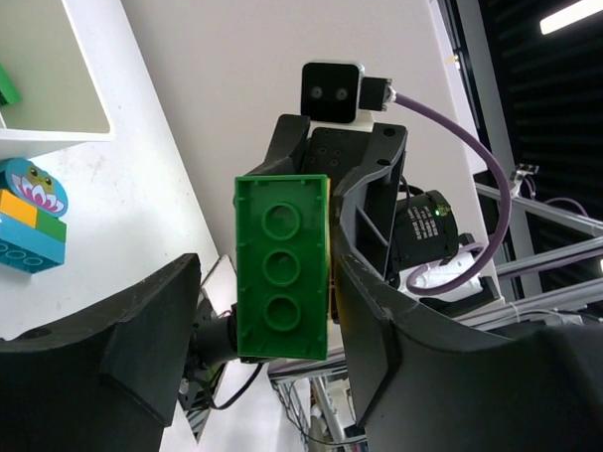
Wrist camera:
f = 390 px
If someone looked at this image through the back of the sheet, on which side of the yellow lego seen at 3,203 would they see the green lego seen at 281,209, right or left?
[A] right
[B] left
B

If paper is unrolled rightward across the image from beyond both, which of the green lego seen at 281,209 or the yellow lego seen at 3,203 vanishes under it second?
[A] the yellow lego
[B] the green lego
B

Of the statements the yellow lego seen at 3,203 is nearer or the green lego seen at 281,209 is nearer, regarding closeness to the lens, which one is an error?
[A] the green lego is nearer
[B] the yellow lego is nearer
B

